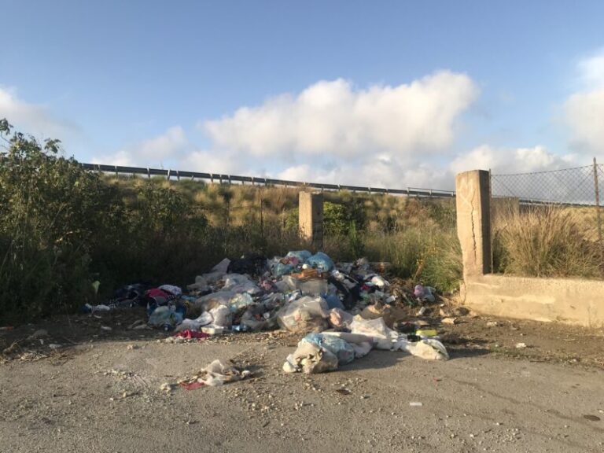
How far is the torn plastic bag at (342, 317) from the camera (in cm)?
752.3
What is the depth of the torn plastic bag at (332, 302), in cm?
862.5
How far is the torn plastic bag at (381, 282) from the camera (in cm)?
1012.5
